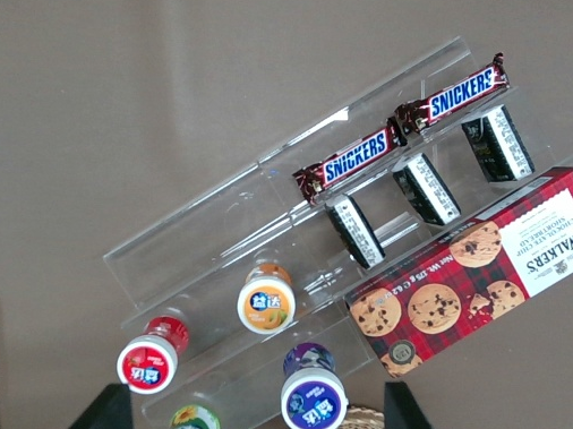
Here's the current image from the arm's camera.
Question: Tell me how far into the scene pixel (442, 290) sits, measured from the camera. Give it in centimetres. No need to be exact.
Answer: 41

Question: Depth reading at pixel (129, 239)? Give it in centimetres. No need to be exact.
Answer: 57

Question: If I'm looking through this camera, how far away is pixel (232, 130)? Give it in centimetres. No need to be exact.
Answer: 57

Question: What's the distance to pixel (290, 260) from the camera position? Give it in centimetres. No need to be exact.
Answer: 58

Question: In this picture, how far from the camera is pixel (259, 207)? Give it in centimetres. No need to be exact.
Answer: 57

